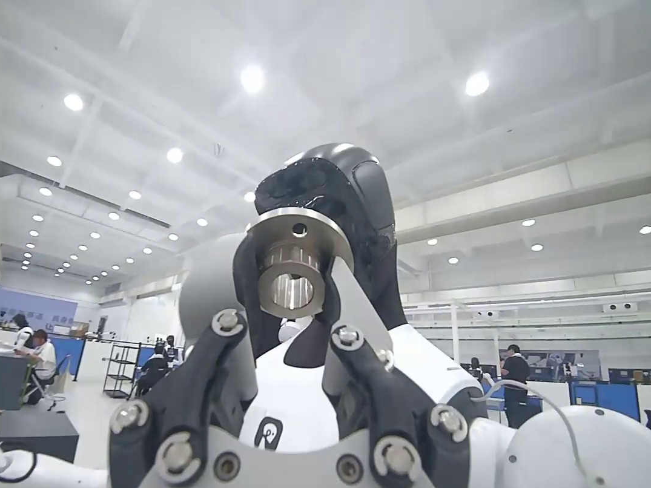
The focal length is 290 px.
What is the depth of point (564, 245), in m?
4.931
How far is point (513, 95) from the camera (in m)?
3.352
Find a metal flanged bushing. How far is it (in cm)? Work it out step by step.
Pixel: (295, 242)
Endpoints: (294, 207), (312, 314)
Size in pixels = sqrt((312 - 294)**2 + (314 - 207)**2) = 109 px
True size ~ 5.1 cm
Depth = focal length * true size / size in pixels = 290 * 5.1 / 109 = 13.6 cm
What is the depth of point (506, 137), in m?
3.795
